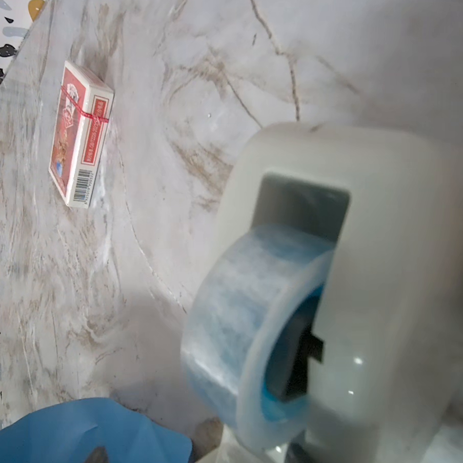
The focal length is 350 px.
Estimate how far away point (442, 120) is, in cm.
9.4
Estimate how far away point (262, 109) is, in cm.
14.3
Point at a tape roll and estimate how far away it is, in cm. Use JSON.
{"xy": [250, 317], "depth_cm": 6.7}
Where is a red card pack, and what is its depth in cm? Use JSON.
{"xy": [86, 95], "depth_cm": 24.0}
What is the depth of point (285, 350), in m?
0.072
